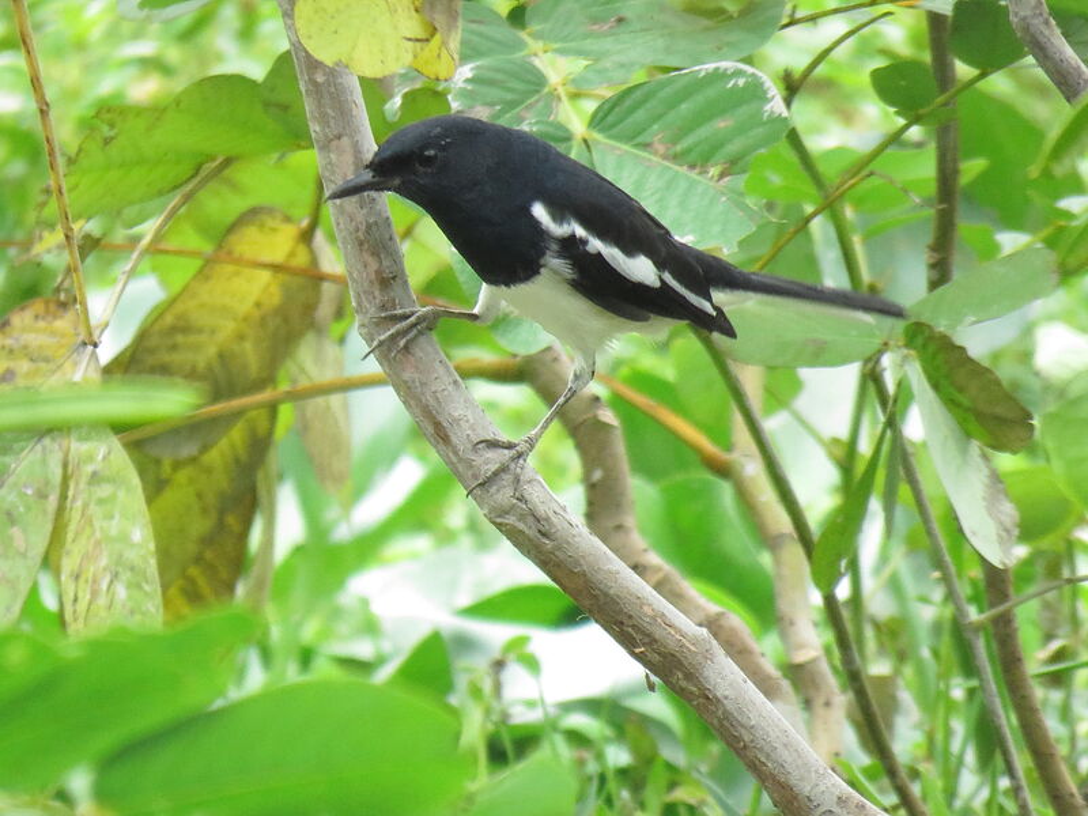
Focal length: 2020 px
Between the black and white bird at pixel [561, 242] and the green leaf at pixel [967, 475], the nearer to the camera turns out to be the green leaf.
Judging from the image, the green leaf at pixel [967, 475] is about 2.4 inches long.
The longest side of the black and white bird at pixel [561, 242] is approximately 7.5 inches.
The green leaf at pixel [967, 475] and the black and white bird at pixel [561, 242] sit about 8.4 inches from each other.
